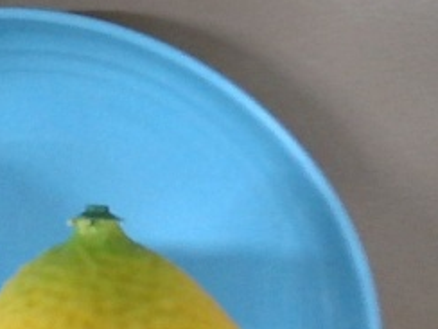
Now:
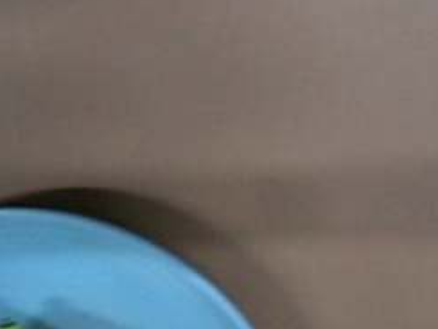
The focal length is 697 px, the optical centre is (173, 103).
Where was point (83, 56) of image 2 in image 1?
out of view
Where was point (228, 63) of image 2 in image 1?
out of view
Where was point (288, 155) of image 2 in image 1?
out of view
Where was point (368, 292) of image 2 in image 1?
out of view
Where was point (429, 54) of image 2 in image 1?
out of view
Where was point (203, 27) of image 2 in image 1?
out of view
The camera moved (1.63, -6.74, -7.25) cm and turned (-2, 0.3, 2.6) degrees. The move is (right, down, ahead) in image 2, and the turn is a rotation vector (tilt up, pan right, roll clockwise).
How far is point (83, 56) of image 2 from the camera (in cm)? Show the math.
Same point in image 1: out of view, so can't triangulate
Depth ~ 25.6 cm
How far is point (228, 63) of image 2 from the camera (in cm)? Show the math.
Same point in image 1: out of view, so can't triangulate
Depth ~ 25.2 cm
